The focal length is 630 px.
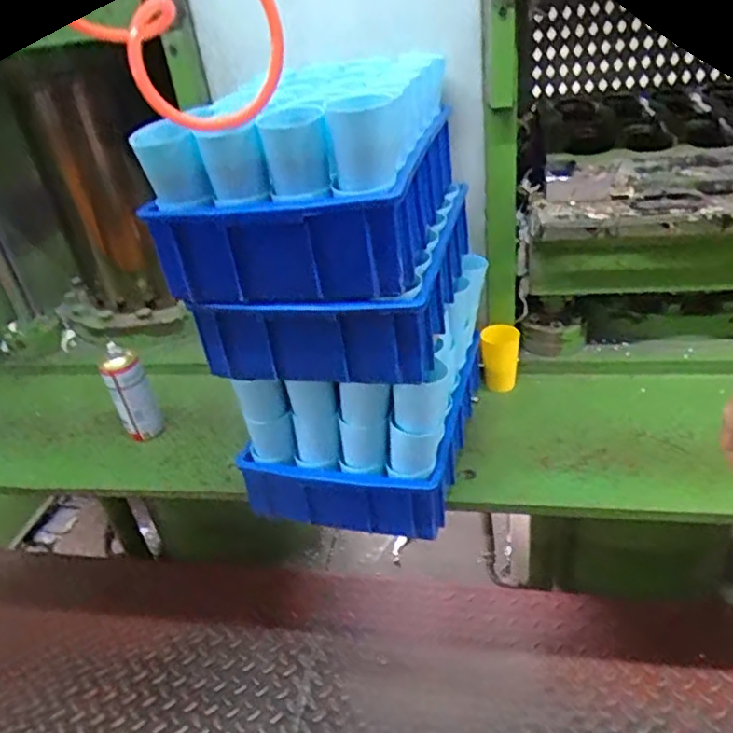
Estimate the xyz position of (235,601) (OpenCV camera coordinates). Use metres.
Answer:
(-0.273, 0.489, 1.321)

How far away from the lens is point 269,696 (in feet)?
3.554

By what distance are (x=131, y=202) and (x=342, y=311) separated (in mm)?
933

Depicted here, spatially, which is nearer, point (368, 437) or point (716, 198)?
point (368, 437)

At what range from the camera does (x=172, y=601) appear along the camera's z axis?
51.26 inches

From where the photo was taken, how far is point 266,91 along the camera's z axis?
0.462 m

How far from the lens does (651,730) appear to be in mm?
971

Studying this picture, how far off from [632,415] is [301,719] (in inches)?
28.80

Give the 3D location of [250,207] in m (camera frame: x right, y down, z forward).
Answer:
(-0.112, -0.154, 0.614)

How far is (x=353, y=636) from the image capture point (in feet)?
3.782

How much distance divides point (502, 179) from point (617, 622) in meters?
0.792

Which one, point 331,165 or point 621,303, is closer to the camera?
point 331,165

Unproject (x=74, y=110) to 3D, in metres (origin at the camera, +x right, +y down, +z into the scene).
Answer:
(-0.498, -0.436, 1.079)

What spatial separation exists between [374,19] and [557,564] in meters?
1.196

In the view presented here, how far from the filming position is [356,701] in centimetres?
106.4

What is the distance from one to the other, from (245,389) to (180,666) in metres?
0.676

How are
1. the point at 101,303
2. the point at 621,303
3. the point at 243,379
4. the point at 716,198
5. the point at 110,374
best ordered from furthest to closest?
the point at 101,303 → the point at 621,303 → the point at 110,374 → the point at 716,198 → the point at 243,379

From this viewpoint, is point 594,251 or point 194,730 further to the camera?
point 194,730

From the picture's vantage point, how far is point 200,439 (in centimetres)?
103.5

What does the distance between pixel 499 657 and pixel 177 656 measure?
1.903 ft

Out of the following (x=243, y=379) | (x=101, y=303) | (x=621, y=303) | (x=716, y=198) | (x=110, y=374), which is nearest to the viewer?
(x=243, y=379)

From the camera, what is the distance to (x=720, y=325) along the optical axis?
1.021 metres

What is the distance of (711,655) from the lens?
1049 mm
